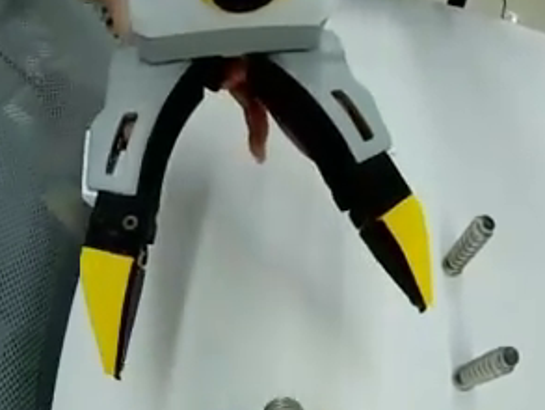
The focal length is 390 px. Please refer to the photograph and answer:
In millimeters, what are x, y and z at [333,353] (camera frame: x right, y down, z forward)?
(37, 88, 222)

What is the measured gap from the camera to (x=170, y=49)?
14.3 centimetres

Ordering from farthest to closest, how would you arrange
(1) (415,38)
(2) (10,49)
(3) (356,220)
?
(1) (415,38) → (2) (10,49) → (3) (356,220)

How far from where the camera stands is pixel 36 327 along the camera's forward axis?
0.238 m

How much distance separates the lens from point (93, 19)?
12.13 inches

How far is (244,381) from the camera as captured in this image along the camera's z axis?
21.2cm

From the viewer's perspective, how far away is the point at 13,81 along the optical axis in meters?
0.247

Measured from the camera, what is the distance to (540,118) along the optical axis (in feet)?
1.185

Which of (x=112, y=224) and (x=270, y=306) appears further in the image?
(x=270, y=306)

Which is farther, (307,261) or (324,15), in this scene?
(307,261)

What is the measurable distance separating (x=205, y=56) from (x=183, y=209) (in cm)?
14.4

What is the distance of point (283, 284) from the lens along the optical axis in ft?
0.817

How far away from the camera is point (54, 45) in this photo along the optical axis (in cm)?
27.8

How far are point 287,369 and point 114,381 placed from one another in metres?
0.107

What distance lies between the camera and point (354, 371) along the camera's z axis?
0.706 ft

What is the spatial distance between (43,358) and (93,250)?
17.0 cm

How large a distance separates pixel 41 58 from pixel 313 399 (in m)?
0.321

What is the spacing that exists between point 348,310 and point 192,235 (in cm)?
11.7

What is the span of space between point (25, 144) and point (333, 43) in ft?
0.761

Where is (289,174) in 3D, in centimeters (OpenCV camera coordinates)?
(1.3, -2.4, 30.2)

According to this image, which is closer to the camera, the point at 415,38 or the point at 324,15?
the point at 324,15

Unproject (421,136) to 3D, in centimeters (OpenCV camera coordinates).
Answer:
(13.1, -6.2, 33.0)

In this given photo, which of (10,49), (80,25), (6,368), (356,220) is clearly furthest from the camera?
(80,25)
